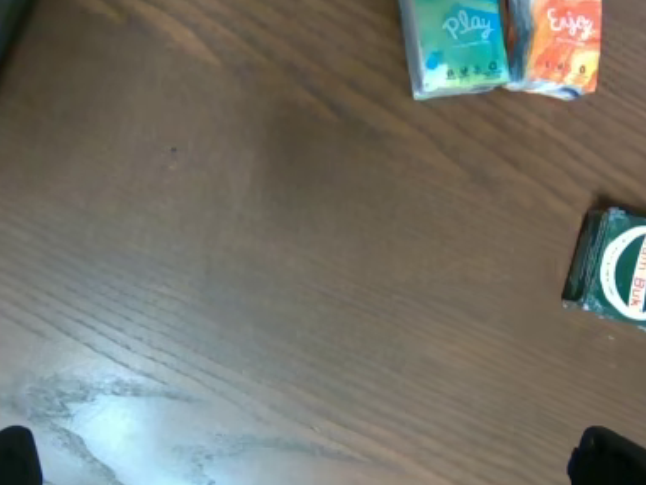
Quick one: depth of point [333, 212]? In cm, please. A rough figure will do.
Estimated at 33 cm.
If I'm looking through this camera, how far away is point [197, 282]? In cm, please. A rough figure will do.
It's about 32 cm away.
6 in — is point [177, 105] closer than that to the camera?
no
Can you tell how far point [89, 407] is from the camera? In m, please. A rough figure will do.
0.31 m or so.
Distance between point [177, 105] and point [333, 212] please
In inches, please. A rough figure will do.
The distance is about 4 in.
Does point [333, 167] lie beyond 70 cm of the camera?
no
